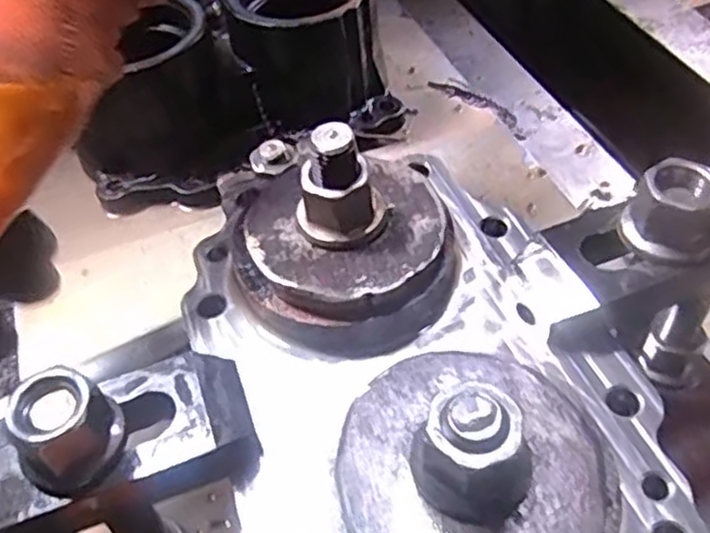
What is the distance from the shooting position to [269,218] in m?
0.262

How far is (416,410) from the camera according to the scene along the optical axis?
8.30 inches

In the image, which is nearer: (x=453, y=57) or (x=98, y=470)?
(x=98, y=470)

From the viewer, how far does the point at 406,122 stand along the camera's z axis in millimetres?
454

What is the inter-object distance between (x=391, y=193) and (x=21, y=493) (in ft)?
0.501

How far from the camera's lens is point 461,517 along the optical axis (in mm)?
187

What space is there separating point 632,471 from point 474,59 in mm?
422

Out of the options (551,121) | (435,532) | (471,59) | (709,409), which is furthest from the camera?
(471,59)

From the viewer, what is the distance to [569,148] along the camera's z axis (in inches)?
19.54

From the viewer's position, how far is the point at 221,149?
42.5 centimetres

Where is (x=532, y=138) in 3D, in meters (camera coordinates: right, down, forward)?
(0.123, -0.089, 0.503)

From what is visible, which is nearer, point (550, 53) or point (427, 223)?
point (427, 223)

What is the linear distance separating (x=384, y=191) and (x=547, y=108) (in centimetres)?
30.2

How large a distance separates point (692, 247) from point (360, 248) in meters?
0.110

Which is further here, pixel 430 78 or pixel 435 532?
pixel 430 78

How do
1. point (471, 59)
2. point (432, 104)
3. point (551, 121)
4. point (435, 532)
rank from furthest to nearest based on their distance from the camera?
1. point (471, 59)
2. point (551, 121)
3. point (432, 104)
4. point (435, 532)

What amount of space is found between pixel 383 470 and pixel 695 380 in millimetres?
193

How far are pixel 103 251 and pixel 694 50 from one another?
0.566 meters

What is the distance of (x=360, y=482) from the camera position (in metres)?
0.197

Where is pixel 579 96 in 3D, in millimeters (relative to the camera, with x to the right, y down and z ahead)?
(229, -174, 740)

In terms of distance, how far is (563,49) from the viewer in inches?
30.08

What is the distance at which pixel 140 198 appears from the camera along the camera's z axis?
414mm

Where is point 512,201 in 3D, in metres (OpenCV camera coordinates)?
(0.088, -0.036, 0.404)
